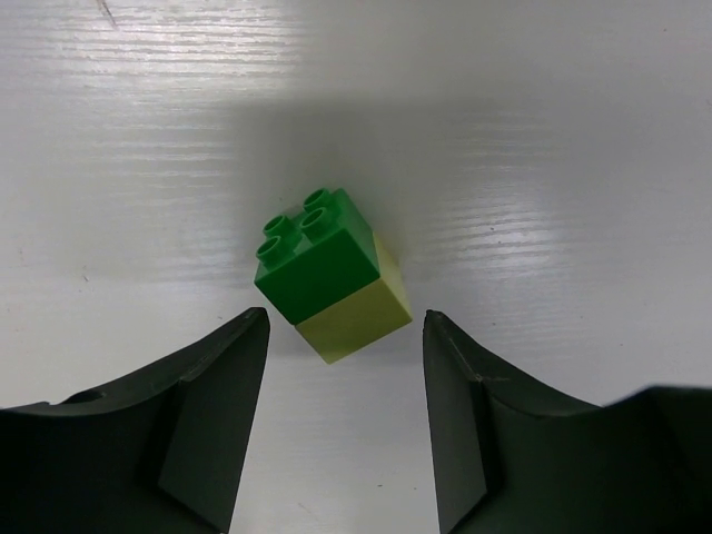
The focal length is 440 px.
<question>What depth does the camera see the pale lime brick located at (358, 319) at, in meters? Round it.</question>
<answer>0.13 m.</answer>
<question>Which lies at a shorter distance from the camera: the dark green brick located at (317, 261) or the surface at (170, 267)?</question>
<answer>The dark green brick located at (317, 261).</answer>
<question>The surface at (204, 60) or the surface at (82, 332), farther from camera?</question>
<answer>The surface at (82, 332).</answer>
